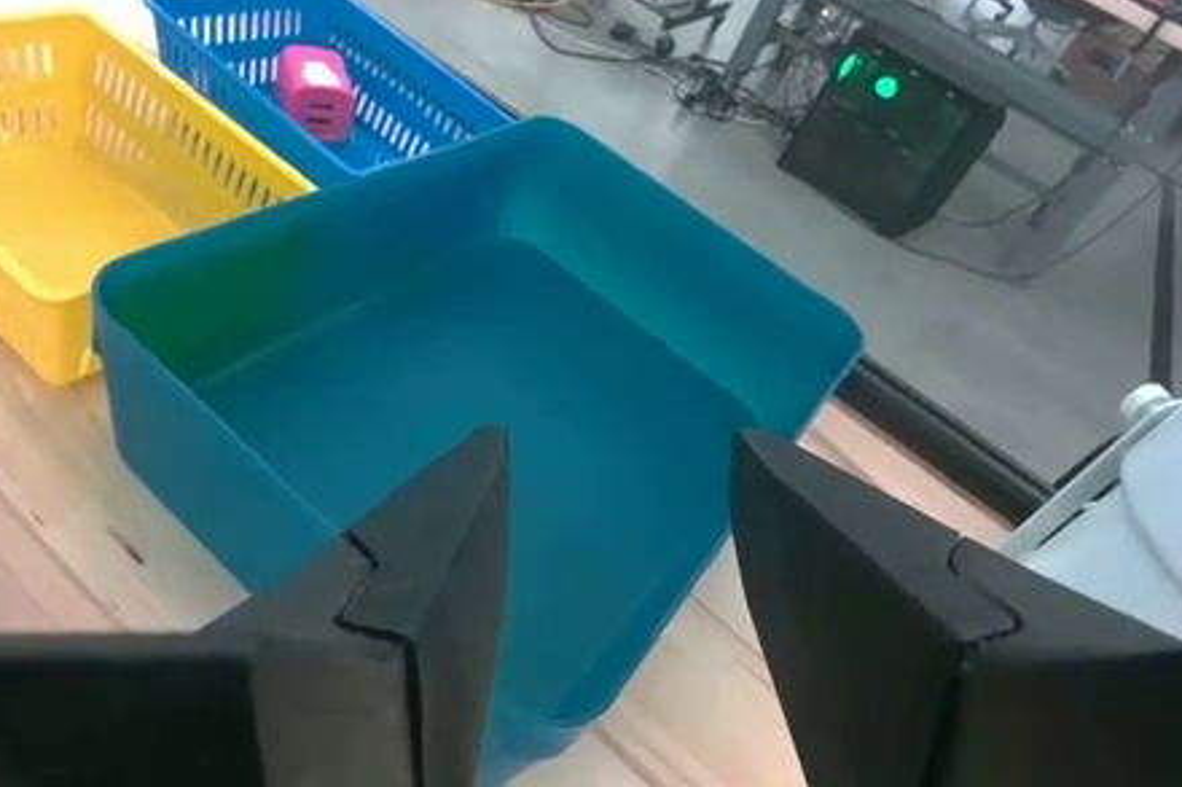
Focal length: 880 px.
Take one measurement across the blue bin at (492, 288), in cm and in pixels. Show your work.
Physical size ≈ 21.3 cm
Edges: (216, 228), (701, 571)
Size in the image = √((701 − 216)² + (571 − 228)²) = 594 px
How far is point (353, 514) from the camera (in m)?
0.302
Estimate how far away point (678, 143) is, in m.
2.743
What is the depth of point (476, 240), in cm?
43.8
